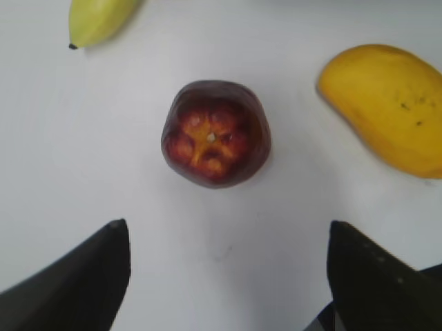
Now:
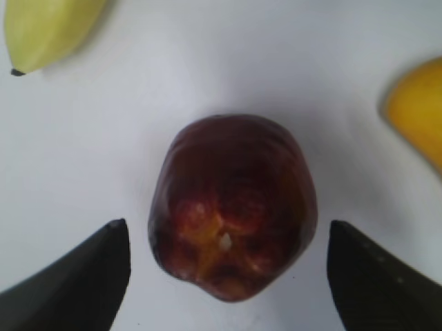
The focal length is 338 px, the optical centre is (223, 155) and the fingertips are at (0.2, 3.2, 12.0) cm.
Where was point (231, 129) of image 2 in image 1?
[213, 82]
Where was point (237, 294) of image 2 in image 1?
[218, 170]
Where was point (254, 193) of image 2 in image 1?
[230, 110]
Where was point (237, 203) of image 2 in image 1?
[219, 114]
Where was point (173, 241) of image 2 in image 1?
[180, 135]
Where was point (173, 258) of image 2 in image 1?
[179, 145]
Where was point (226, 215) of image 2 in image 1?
[212, 122]
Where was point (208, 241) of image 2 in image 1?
[200, 137]
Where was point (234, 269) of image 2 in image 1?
[216, 154]
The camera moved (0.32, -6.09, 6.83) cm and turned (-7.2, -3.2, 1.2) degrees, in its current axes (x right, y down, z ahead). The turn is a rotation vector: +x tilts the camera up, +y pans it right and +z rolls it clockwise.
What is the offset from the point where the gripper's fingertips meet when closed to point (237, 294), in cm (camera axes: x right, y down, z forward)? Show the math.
Same point in image 1: (218, 170)
Lens distortion: small
Corrected for the turn = (218, 170) rotated by (7.2, 3.2, -1.2) degrees = (237, 127)
Disparity in y = 127 - 294 = -167 px
Pixels from centre = 127 - 155 = -28 px
Depth = (focal length × move down - pixels from centre × move ahead) / disparity = (338 × (-6.09) - (-28) × 6.83) / (-167) = (-2058.42 - (-191.24)) / (-167) = -1867.18 / (-167) = 11.2 cm
Right of the camera = (x - centre x) × depth / focal length = (237 - 223) × 11.2 / 338 = 0.5 cm
Down from the camera = (y - centre y) × depth / focal length = (294 - 155) × 11.2 / 338 = 4.6 cm
Offset = (right, down, depth) - fingertips = (0.5, 4.6, 11.2) - (0.2, 3.2, 12.0) = (0.3, 1.4, -0.8) cm
Would closing now pinch that exact spot? yes
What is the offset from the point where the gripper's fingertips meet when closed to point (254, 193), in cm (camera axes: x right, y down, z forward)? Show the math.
Same point in image 1: (230, 110)
Lens distortion: small
Corrected for the turn = (230, 110) rotated by (7.2, 3.2, -1.2) degrees = (248, 65)
Disparity in y = 65 - 193 = -128 px
Pixels from centre = 65 - 155 = -90 px
Depth = (focal length × move down - pixels from centre × move ahead) / disparity = (338 × (-6.09) - (-90) × 6.83) / (-128) = (-2058.42 - (-614.7)) / (-128) = -1443.72 / (-128) = 11.3 cm
Right of the camera = (x - centre x) × depth / focal length = (254 - 223) × 11.3 / 338 = 1.0 cm
Down from the camera = (y - centre y) × depth / focal length = (193 - 155) × 11.3 / 338 = 1.3 cm
Offset = (right, down, depth) - fingertips = (1.0, 1.3, 11.3) - (0.2, 3.2, 12.0) = (0.8, -1.9, -0.7) cm
Would closing now pinch that exact spot? no
